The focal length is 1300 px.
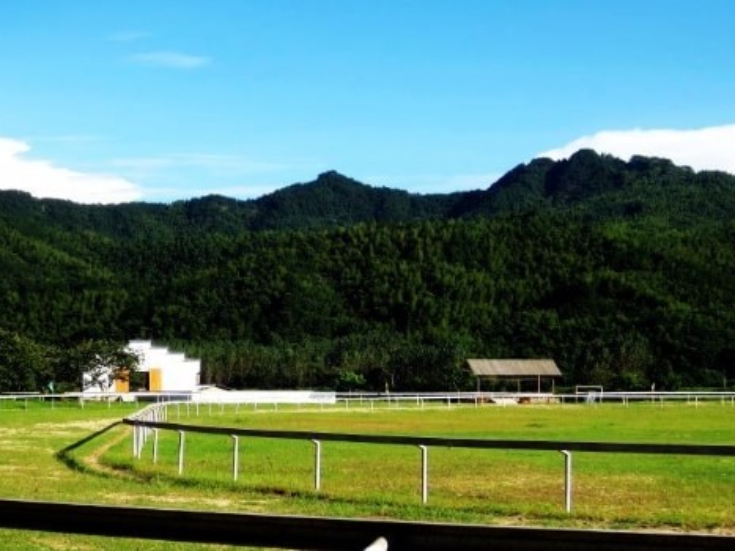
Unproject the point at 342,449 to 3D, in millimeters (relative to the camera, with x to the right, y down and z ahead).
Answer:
(-682, 4700, 35244)

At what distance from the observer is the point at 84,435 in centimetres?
4006

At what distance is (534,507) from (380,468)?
30.8 ft

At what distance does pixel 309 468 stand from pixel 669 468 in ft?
24.1

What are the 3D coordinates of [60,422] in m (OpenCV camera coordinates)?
(-12.24, 5.87, 51.72)

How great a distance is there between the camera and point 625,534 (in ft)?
19.4

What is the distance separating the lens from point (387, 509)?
55.1ft

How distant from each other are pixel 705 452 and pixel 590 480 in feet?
19.5

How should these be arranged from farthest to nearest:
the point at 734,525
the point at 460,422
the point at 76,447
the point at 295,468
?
1. the point at 460,422
2. the point at 76,447
3. the point at 295,468
4. the point at 734,525

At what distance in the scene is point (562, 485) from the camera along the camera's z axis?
21894 mm

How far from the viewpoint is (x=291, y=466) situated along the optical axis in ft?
87.6

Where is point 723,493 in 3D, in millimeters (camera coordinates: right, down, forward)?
(5455, 3345, 20171)

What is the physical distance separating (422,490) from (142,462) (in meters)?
9.31

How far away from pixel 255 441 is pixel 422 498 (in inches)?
887

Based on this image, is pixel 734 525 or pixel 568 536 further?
pixel 734 525

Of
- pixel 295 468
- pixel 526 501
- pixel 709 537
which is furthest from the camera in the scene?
pixel 295 468

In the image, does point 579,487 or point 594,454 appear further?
point 594,454

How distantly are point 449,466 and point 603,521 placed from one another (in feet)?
37.1

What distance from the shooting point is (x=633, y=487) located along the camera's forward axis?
70.4 feet

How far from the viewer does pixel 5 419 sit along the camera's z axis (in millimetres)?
55164

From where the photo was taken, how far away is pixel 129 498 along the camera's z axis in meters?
18.0

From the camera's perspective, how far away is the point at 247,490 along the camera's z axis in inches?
778

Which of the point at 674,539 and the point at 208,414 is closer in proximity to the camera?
the point at 674,539
